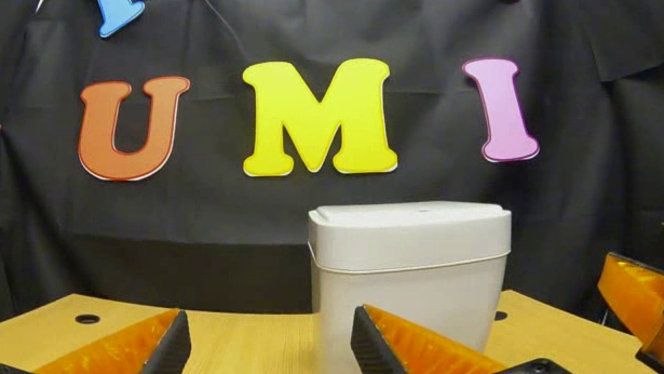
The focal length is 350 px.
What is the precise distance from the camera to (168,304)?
64.1cm

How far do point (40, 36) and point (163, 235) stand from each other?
74.6 centimetres

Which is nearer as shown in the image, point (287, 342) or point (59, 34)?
point (287, 342)

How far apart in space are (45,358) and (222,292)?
388mm

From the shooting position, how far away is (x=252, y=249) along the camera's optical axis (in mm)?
653

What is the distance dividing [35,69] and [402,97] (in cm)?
95.6

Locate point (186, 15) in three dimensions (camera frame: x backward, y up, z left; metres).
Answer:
(-0.718, 0.496, 0.355)

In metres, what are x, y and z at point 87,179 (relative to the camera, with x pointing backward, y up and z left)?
(-0.645, 0.012, 0.553)

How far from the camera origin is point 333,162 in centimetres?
74.1

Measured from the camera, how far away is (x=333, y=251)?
0.27 metres

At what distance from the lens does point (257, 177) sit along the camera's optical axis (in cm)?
70.7

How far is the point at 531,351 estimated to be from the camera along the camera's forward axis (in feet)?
1.37

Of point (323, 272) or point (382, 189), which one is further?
point (382, 189)

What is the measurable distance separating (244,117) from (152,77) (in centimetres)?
26.8

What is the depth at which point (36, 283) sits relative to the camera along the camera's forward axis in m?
0.60

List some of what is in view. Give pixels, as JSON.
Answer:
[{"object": "garbage bin", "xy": [406, 314]}]

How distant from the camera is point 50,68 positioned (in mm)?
628
